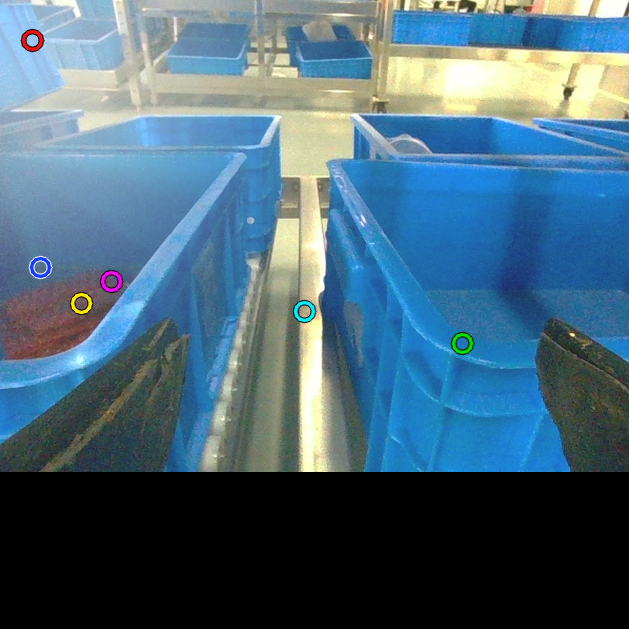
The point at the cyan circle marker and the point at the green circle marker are 0.327 m apart.
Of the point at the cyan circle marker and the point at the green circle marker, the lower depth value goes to the point at the green circle marker.
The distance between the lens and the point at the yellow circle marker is 0.445 m.
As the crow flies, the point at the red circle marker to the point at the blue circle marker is 0.535 m.
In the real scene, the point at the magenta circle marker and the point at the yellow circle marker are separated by 0.058 m, point to point.
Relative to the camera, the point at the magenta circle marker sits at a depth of 0.501 m.
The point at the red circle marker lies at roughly 0.851 m from the camera.
